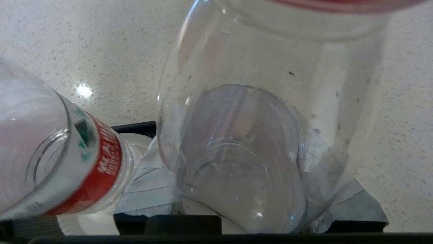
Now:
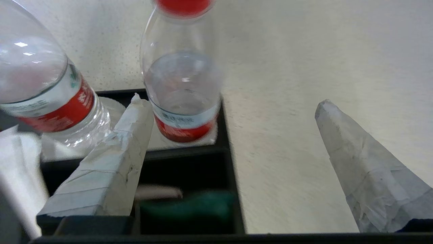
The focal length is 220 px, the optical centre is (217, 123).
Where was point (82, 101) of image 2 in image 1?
[104, 170]
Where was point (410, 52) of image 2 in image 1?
out of view
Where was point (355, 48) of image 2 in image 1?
out of view
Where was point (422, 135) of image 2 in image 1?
out of view
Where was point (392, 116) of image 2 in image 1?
out of view
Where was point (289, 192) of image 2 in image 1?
out of view
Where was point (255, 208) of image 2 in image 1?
out of view
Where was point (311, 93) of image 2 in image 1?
out of view
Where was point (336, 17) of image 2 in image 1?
out of view
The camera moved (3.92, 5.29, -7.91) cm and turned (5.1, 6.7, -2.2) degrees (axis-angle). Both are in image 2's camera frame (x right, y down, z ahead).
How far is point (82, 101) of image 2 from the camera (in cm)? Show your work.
Same point in image 1: (104, 170)
Lens distortion: small
Without the rotation = (104, 170) rotated by (-5.1, -6.7, 2.2) degrees = (64, 190)
Parallax in y = 190 − 101 = 89 px
Pixels from centre = 190 − 123 = 67 px
Depth = (focal length × move down − pixels from centre × move ahead) / parallax = (220 × 5.29 − 67 × (-7.91)) / 89 = (1163.8 − (-529.97)) / 89 = 1693.77 / 89 = 19.0 cm
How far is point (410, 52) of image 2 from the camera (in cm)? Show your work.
Same point in image 1: out of view, so can't triangulate
Depth ≈ 36.0 cm
